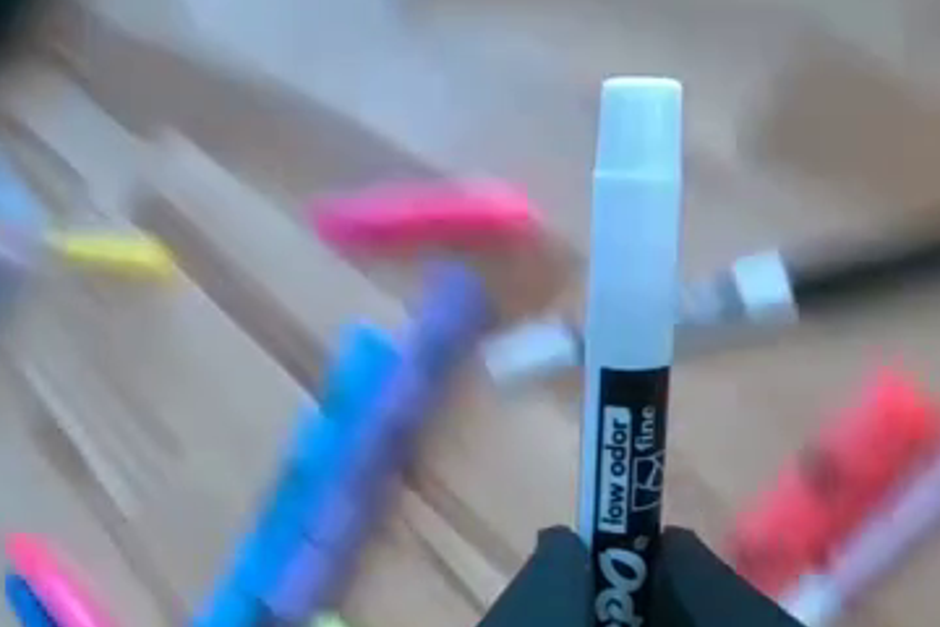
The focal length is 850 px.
Splitting the picture with one vertical line so the purple marker at pixel [455, 312] and the white marker at pixel [627, 291] land on different sides, which side gets the purple marker at pixel [455, 312]: right or left? -> left
Which direction word would guide someone correctly about where the white marker at pixel [627, 291] is relative to the purple marker at pixel [455, 312], left or right? -> right
Suppose the purple marker at pixel [455, 312] were placed in the white marker at pixel [627, 291]'s spot. Would it appear smaller in the camera image than it does now? -> no
